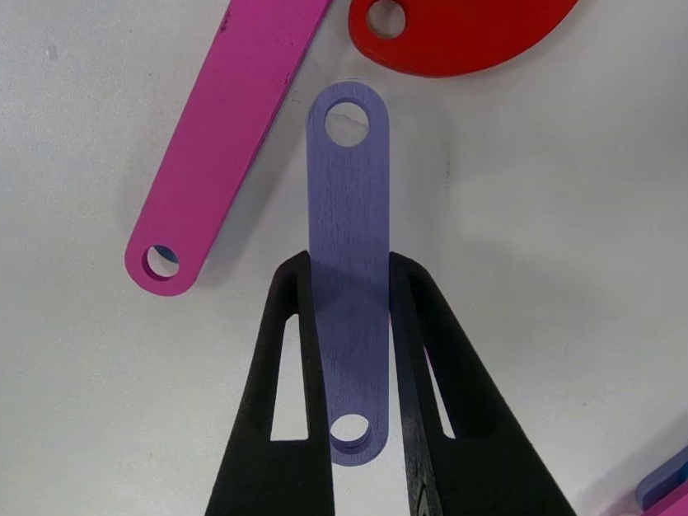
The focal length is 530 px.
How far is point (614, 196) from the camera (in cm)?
13.8
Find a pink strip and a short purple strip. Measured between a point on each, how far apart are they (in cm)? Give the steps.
Pink strip: at (219, 147), depth ≈ 13.1 cm
Short purple strip: at (349, 248), depth ≈ 11.7 cm
Offset in the image plane ≈ 4.1 cm
Depth offset = 13.1 - 11.7 = 1.4 cm
Straight-line distance = sqrt(offset in the image plane^2 + depth offset^2) = sqrt(4.1^2 + 1.4^2) = 4.3 cm
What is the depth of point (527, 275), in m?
0.146
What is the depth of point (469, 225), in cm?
14.2
